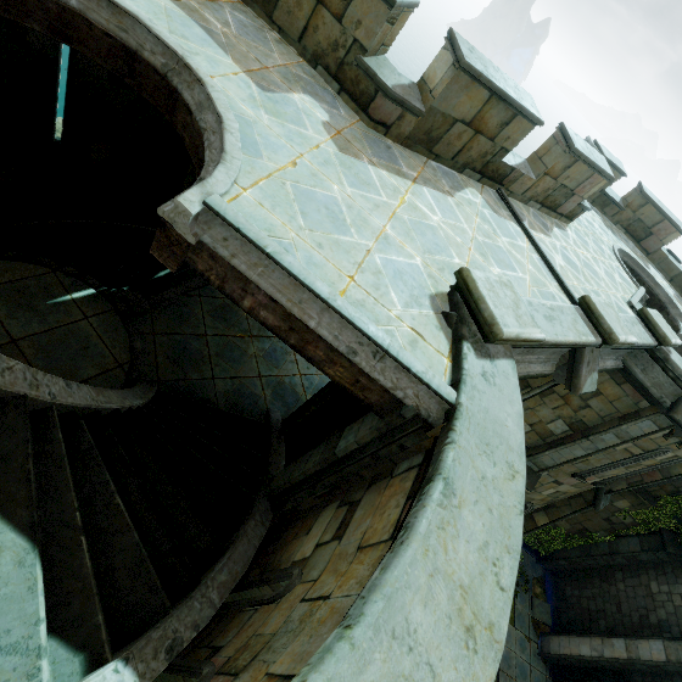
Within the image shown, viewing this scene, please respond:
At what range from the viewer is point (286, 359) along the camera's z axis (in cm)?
847

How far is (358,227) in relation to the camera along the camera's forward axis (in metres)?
4.17

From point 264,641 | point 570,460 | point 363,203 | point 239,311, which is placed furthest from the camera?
point 570,460

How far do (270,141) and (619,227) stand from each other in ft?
54.0

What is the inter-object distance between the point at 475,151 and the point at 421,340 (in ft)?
16.2

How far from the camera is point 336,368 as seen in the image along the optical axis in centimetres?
349

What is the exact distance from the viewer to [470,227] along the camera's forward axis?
19.9 feet

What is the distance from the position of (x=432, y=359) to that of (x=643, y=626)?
17.4m

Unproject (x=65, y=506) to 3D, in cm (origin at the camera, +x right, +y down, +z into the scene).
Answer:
(-216, 128, 316)

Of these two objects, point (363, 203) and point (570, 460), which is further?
point (570, 460)

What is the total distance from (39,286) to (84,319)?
0.86 metres

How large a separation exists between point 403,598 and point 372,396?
1.65 m

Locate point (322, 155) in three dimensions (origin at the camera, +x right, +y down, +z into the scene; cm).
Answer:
(-22, -224, 456)

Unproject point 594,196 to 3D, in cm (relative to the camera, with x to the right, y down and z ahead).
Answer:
(961, -549, 1432)

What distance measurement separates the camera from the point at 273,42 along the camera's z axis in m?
5.56

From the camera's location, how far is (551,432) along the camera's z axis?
36.0 ft

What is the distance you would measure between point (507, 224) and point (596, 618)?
16.6 m

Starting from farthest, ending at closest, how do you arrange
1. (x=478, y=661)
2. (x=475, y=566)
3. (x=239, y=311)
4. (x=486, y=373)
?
(x=239, y=311)
(x=486, y=373)
(x=475, y=566)
(x=478, y=661)

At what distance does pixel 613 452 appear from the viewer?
1067 centimetres

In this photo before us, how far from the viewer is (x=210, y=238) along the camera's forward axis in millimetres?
3019

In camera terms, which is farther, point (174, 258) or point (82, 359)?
point (82, 359)

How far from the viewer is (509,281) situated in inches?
185

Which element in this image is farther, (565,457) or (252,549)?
(565,457)
